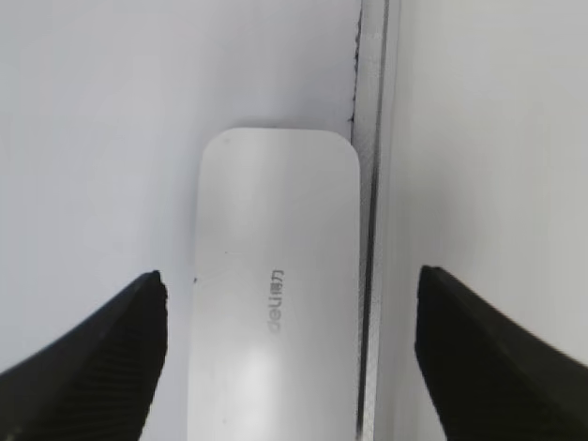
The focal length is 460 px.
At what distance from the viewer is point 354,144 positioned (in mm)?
212

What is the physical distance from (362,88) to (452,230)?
0.255 ft

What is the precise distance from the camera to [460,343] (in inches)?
3.76

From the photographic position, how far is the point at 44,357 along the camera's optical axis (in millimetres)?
80

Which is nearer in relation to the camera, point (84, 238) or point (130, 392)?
point (130, 392)

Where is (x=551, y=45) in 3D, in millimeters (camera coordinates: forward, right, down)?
(218, 123, -84)

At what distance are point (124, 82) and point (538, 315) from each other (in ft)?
0.71

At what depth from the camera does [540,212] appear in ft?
0.70

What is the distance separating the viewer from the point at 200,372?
19.0 cm

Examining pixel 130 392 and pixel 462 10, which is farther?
pixel 462 10

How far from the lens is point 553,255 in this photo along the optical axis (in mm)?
213

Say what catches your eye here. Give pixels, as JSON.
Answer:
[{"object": "eraser", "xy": [273, 306]}]

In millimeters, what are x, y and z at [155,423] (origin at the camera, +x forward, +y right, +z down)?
(201, -59, 86)

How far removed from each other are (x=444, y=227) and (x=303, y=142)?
0.251ft

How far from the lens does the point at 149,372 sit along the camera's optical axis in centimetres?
10.8

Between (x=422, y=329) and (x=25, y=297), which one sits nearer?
(x=422, y=329)

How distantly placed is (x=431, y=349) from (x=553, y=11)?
0.19 meters

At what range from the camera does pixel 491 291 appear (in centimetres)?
21.2
